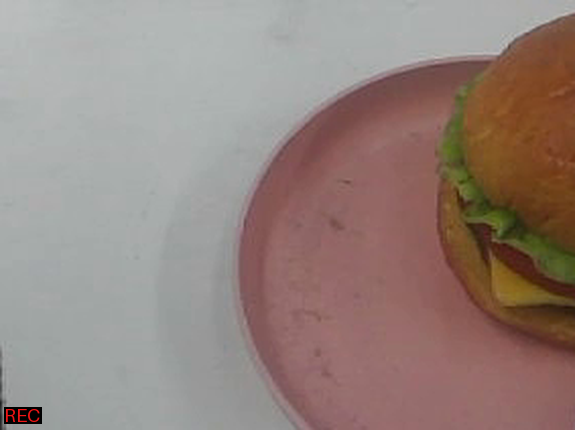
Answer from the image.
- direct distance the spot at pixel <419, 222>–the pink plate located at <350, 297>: 5 centimetres
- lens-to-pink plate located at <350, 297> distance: 41 centimetres
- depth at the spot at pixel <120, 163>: 46 centimetres
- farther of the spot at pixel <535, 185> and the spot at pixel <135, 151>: the spot at pixel <135, 151>
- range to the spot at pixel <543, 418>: 38 centimetres
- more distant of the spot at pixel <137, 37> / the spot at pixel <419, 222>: the spot at pixel <137, 37>
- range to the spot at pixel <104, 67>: 49 centimetres
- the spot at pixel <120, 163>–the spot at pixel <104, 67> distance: 6 centimetres
